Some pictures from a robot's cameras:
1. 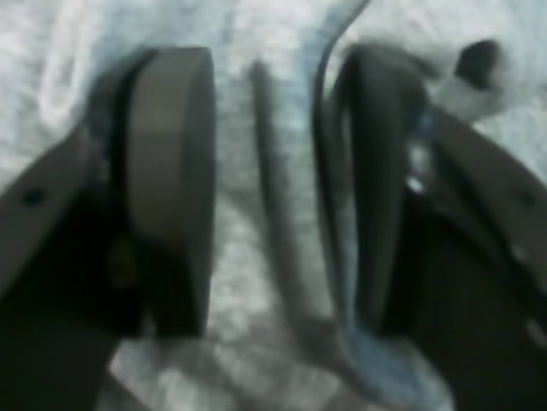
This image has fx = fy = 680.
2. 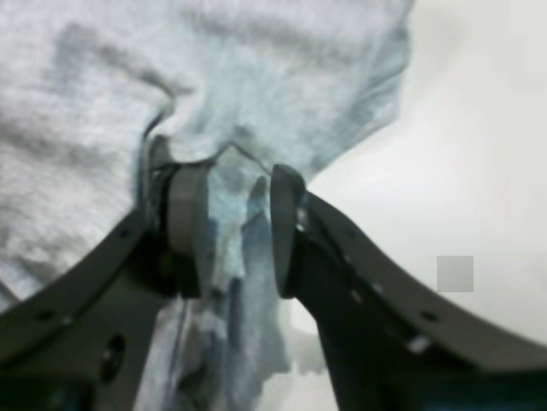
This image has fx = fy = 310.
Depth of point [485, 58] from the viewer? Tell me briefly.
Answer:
It's 6.2 inches away.
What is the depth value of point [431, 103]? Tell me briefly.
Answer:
6.1 inches from the camera.
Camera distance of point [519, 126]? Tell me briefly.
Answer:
6.5 inches or so.
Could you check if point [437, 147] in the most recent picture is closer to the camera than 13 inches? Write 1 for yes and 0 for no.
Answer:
1
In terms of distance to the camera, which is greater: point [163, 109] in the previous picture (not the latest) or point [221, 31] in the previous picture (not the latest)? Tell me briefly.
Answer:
Probably point [221, 31] in the previous picture (not the latest).
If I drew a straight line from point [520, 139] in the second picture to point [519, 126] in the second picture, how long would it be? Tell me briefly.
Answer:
Roughly 0.3 inches.
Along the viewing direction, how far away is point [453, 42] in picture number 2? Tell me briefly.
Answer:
Around 6.0 inches.
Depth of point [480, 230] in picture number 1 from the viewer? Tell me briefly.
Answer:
Depth: 2.9 inches.
